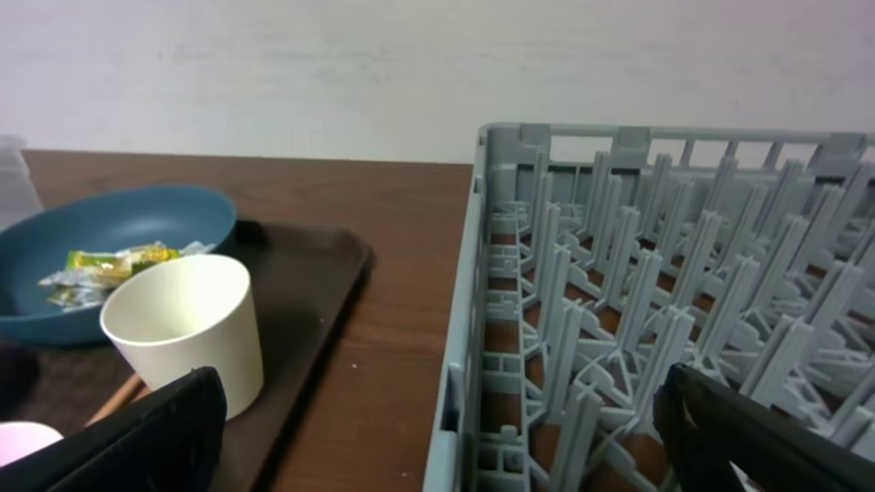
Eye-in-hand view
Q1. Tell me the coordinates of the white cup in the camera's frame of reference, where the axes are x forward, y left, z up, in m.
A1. (0.273, 0.158, -0.044)

